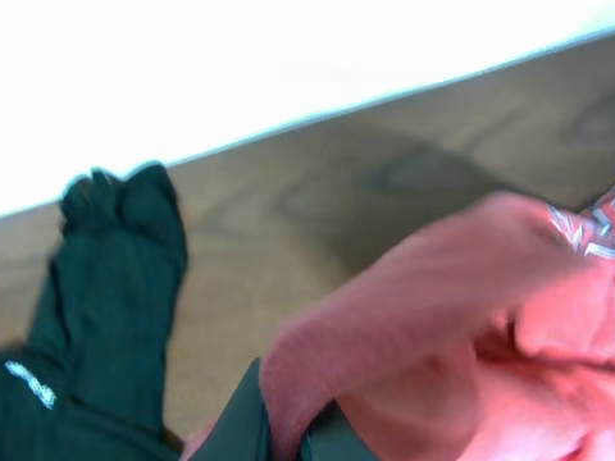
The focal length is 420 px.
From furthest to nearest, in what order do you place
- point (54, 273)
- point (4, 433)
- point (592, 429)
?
point (54, 273)
point (4, 433)
point (592, 429)

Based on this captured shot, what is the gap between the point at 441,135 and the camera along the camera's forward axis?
461 millimetres

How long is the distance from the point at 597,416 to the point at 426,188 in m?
0.239

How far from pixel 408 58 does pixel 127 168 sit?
35.6cm

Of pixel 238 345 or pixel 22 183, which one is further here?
pixel 22 183

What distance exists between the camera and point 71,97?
39.3 centimetres

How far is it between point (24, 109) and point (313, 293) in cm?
34.2

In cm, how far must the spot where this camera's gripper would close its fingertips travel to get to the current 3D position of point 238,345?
34.1

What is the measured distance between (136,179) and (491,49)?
1.378ft

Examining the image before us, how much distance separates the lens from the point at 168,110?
0.437 m

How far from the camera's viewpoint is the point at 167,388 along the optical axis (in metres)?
0.416

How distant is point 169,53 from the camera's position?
37.2 cm

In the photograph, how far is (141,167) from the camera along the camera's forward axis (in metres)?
0.492

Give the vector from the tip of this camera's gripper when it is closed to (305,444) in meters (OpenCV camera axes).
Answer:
(0.006, -0.003, -0.035)

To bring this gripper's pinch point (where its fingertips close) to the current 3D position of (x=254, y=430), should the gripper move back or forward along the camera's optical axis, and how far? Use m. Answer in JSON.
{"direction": "back", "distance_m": 0.034}

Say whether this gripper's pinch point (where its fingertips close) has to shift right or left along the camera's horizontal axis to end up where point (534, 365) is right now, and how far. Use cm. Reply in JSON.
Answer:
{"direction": "right", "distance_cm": 16.6}

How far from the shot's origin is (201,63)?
39.1cm

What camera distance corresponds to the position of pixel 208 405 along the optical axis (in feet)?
1.324

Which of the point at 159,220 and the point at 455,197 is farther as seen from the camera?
the point at 159,220

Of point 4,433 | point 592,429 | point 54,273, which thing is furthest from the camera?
point 54,273

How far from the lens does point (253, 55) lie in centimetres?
39.6

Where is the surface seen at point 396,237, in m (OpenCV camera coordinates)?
(0.089, 0.007, 0.430)

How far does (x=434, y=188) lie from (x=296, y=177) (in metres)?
0.150

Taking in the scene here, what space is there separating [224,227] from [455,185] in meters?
0.252

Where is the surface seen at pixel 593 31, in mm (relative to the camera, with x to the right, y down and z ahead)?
(307, -214, 462)

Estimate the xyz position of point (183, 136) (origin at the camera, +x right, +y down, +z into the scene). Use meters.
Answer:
(-0.146, -0.111, 0.482)

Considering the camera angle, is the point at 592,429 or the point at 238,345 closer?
the point at 592,429
